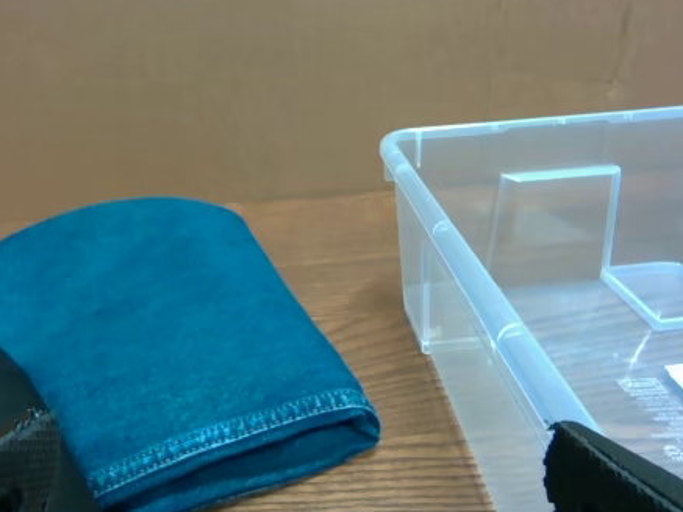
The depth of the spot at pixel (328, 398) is 270 mm.
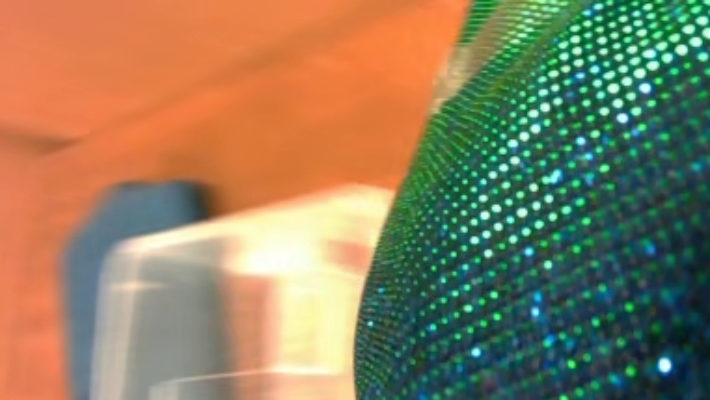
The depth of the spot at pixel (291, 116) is 590 mm.
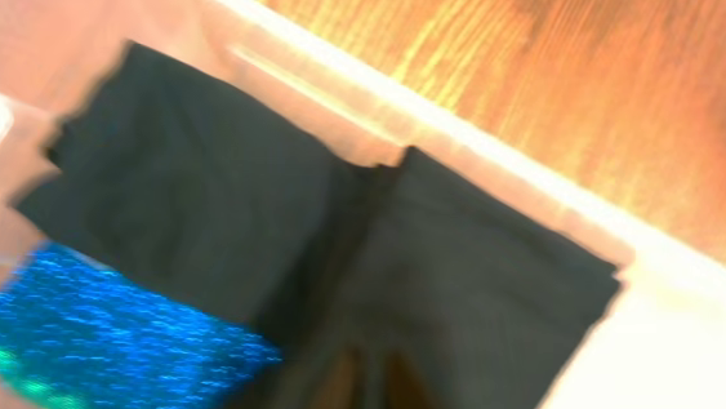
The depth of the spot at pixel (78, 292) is 243 mm.
